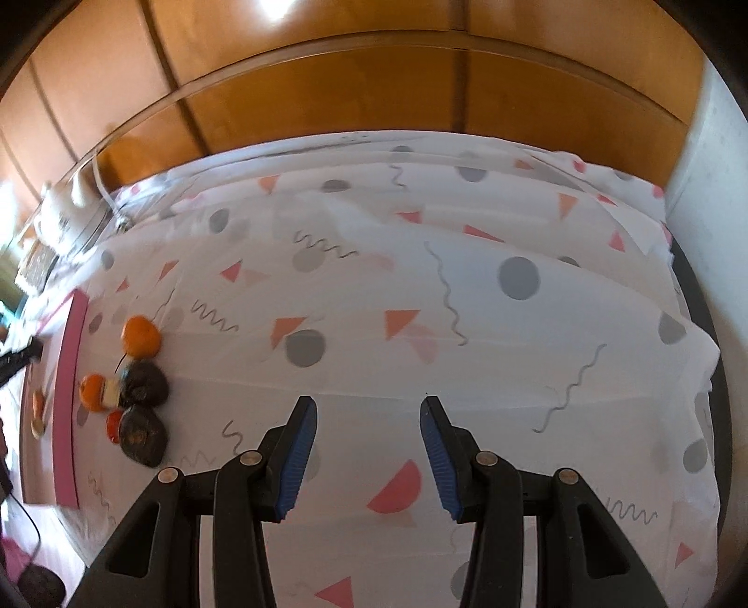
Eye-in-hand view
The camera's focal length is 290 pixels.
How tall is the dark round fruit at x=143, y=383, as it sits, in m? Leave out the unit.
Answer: 0.037
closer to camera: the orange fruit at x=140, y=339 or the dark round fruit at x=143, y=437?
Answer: dark round fruit
